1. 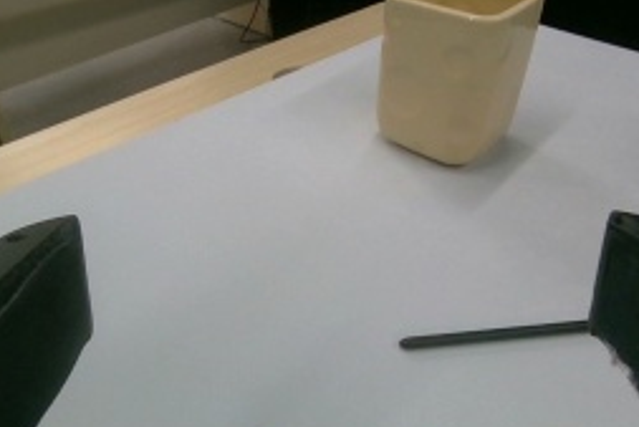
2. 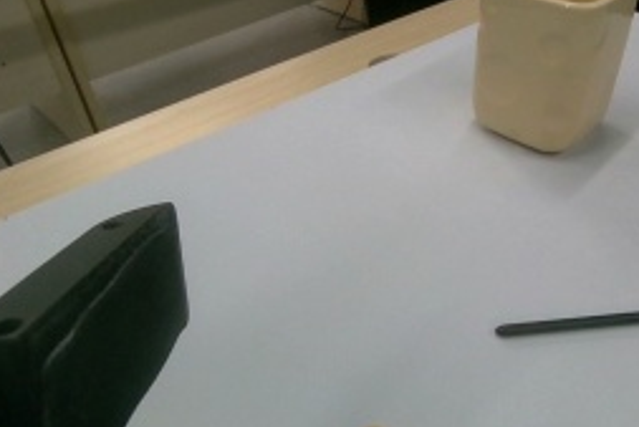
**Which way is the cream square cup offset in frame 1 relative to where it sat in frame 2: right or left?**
left

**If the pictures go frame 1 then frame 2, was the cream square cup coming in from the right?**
no

